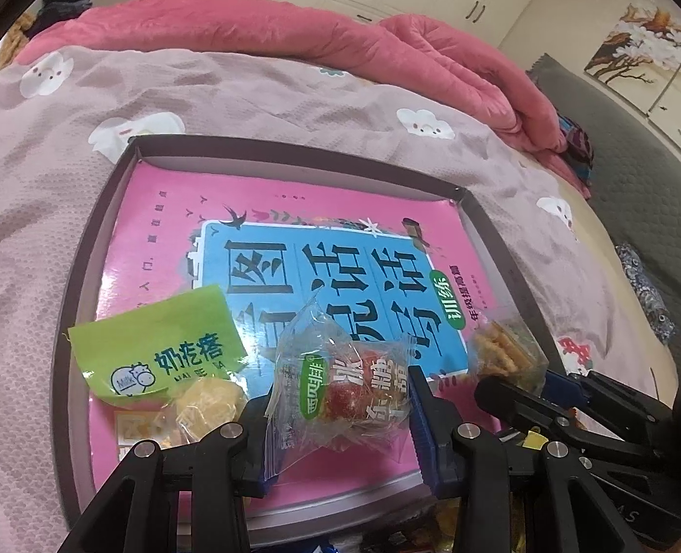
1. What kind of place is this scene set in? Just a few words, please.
on a bed in a bedroom
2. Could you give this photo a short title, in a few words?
Gripper handling a wrapped snack
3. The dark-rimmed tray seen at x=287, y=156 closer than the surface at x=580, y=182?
Yes.
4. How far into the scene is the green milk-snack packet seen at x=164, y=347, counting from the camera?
Approximately 12 centimetres.
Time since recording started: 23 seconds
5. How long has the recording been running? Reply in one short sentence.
The recording has been running for 23 seconds.
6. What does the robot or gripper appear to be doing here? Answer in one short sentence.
The gripper seems to be picking up or placing a small wrapped snack.
